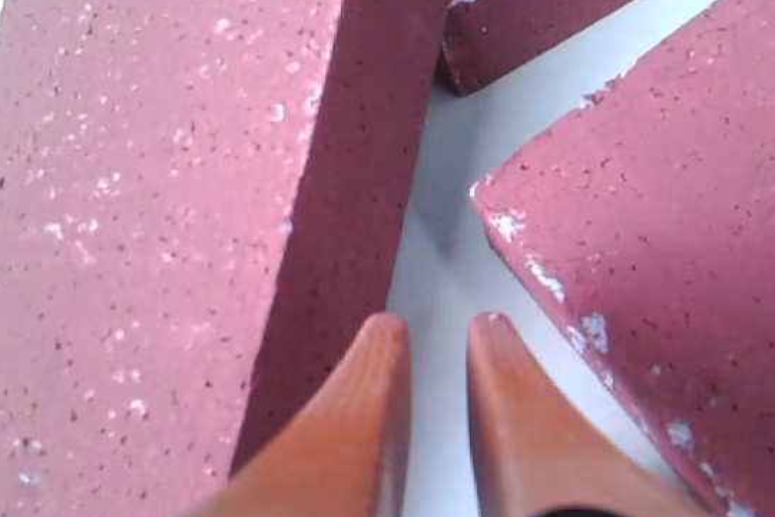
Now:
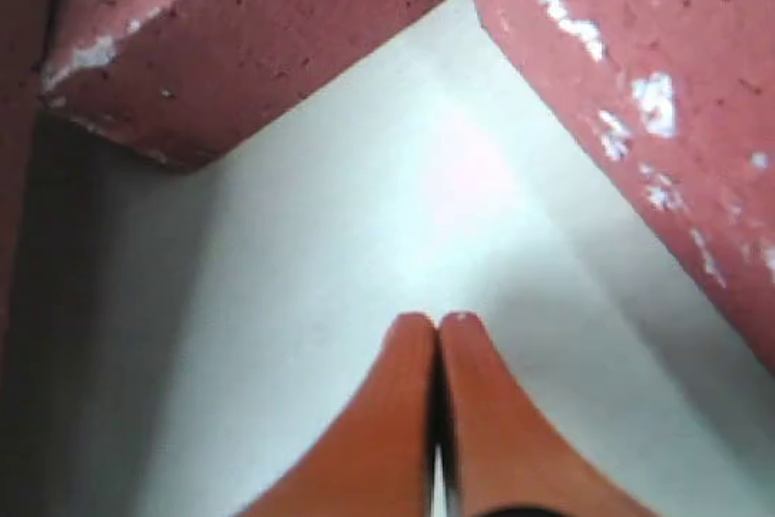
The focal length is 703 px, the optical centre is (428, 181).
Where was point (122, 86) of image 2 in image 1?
[470, 19]
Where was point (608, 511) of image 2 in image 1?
on the gripper
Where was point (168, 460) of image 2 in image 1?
[452, 263]
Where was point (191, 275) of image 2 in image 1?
[464, 156]
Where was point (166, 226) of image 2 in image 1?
[447, 128]
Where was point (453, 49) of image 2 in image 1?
[640, 28]
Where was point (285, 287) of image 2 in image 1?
hidden
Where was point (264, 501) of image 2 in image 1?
on the gripper
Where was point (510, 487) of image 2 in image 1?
on the gripper
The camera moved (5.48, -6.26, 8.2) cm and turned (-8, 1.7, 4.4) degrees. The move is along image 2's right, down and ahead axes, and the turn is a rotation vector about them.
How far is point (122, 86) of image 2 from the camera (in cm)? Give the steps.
Match in image 1: (470, 19)
Lens distortion: small
Without the rotation = (470, 19) rotated by (8, -1.7, -4.4) degrees = (434, -90)
Parallax in x = 434 - 122 = 312 px
Pixels from centre = 434 - 428 = 6 px
Depth = (focal length * move right - pixels from centre * move ahead) / parallax = (703 * 5.48 - 6 * 8.2) / 312 = (3852.44 - 49.2) / 312 = 3803.24 / 312 = 12.2 cm
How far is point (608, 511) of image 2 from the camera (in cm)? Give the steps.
Match in image 1: it moves with the camera, so can't triangulate
Depth ~ 6.4 cm
